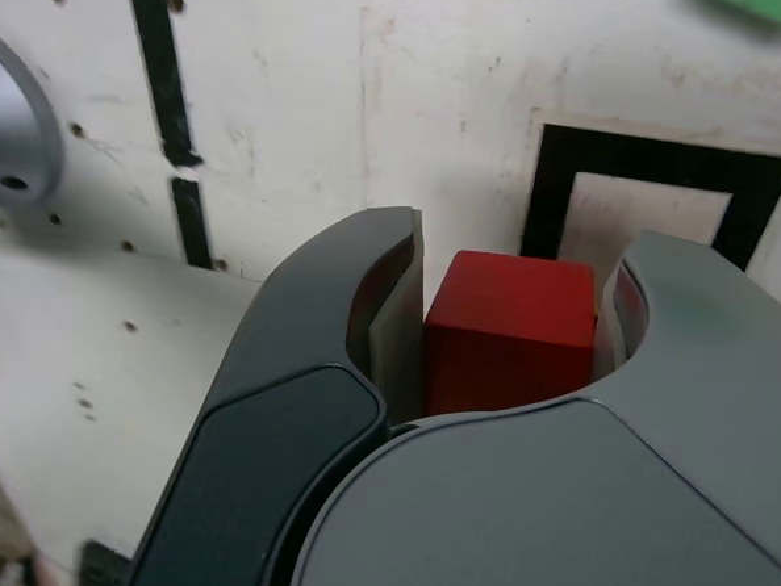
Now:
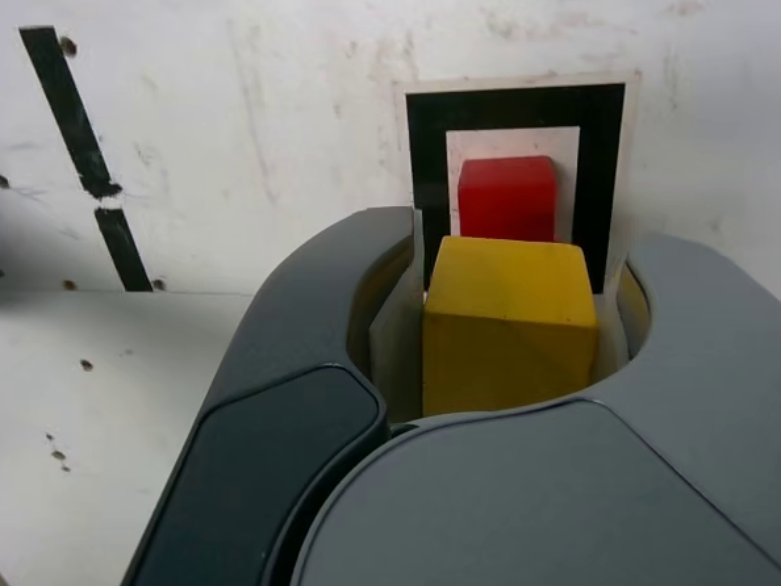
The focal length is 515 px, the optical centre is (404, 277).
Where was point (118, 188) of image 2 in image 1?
[200, 160]
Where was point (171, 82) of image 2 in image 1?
[282, 61]
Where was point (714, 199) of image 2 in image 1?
out of view
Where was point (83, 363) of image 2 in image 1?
[127, 324]
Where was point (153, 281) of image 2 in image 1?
[216, 260]
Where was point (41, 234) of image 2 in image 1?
[108, 191]
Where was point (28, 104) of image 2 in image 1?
[120, 56]
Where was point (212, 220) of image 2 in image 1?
[294, 212]
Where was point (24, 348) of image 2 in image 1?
[69, 298]
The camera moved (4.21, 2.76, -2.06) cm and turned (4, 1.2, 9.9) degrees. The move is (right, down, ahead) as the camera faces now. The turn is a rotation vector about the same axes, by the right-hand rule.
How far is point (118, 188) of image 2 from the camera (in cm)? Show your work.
In image 1: (200, 160)
Lens distortion: small
With the camera's turn undone = (200, 160) rotated by (-4, -1.2, -9.9) degrees = (176, 234)
Parallax in x = 176 - 118 = 58 px
Pixels from centre = 176 - 404 = -228 px
Depth = (focal length * move right - pixels from centre * move ahead) / parallax = (515 * 4.21 - (-228) * (-2.06)) / 58 = (2168.15 - 469.68) / 58 = 1698.47 / 58 = 29.3 cm
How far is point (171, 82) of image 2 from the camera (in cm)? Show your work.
In image 1: (282, 61)
Lens distortion: small
With the camera's turn undone = (282, 61) rotated by (-4, -1.2, -9.9) degrees = (242, 125)
Parallax in x = 242 - 171 = 71 px
Pixels from centre = 242 - 404 = -162 px
Depth = (focal length * move right - pixels from centre * move ahead) / parallax = (515 * 4.21 - (-162) * (-2.06)) / 71 = (2168.15 - 333.72) / 71 = 1834.43 / 71 = 25.8 cm
